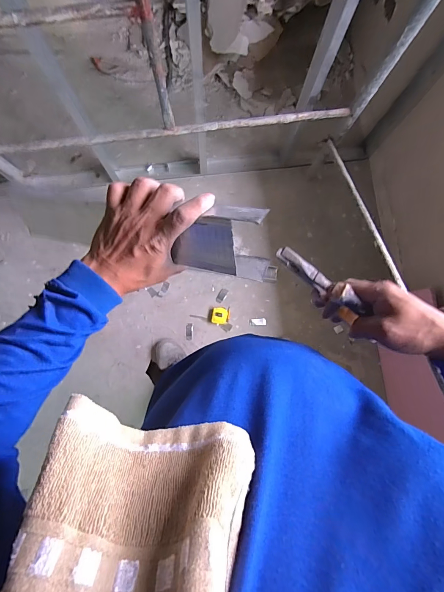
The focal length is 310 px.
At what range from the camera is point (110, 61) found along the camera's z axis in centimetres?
154.4

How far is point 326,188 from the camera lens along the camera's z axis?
1428mm

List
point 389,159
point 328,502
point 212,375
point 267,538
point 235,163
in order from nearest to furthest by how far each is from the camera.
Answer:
point 267,538, point 328,502, point 212,375, point 389,159, point 235,163

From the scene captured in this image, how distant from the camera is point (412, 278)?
1.289 meters

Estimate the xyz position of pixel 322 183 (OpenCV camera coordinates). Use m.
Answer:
(0.461, -0.514, 1.429)

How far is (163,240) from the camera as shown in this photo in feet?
1.123

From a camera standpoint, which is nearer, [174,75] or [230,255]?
[230,255]

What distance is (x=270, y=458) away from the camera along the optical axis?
21.6 centimetres

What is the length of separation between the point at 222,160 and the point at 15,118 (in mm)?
1100

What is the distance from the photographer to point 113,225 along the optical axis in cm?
35.1

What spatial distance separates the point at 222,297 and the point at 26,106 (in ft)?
4.574

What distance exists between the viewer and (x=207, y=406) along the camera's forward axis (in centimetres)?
27.0

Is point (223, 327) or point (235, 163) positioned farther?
point (235, 163)

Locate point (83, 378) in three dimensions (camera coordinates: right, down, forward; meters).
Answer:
(-0.593, 0.352, 1.338)

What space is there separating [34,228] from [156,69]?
1.049 metres

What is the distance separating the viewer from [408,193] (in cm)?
125.7

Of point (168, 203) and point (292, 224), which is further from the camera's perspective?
point (292, 224)

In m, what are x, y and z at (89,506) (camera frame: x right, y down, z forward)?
(-0.072, 0.114, 0.169)

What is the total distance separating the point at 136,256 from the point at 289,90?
150.1 centimetres

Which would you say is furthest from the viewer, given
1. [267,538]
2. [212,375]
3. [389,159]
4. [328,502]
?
[389,159]

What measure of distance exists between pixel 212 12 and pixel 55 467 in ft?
5.807

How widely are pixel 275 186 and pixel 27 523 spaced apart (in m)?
1.497

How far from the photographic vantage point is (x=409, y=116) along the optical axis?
3.934 ft
